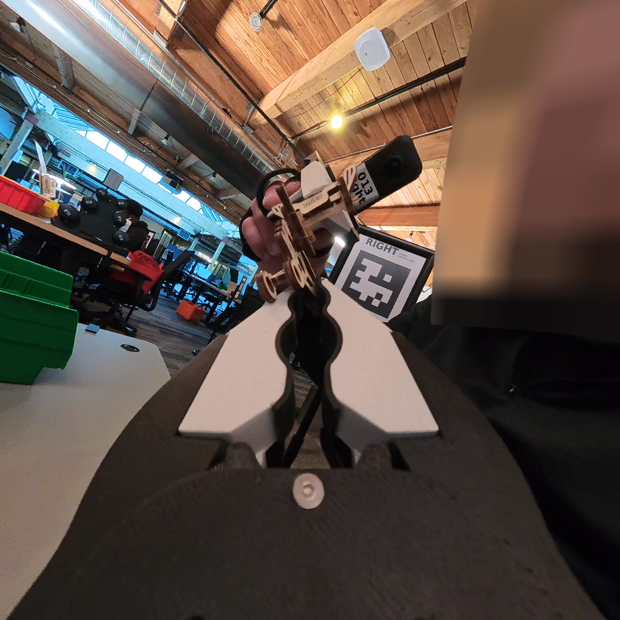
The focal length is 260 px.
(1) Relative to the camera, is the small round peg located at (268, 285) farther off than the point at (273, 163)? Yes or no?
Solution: No.
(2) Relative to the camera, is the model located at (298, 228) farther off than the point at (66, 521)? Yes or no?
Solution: No.
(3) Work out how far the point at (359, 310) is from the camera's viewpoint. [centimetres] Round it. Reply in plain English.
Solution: The depth of the point at (359, 310) is 11cm.
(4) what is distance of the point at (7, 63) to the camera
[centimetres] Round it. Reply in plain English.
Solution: The point at (7, 63) has a depth from the camera of 485cm.
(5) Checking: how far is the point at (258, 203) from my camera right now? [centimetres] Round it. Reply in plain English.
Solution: The point at (258, 203) has a depth from the camera of 25cm.
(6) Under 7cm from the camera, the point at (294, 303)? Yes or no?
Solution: No.
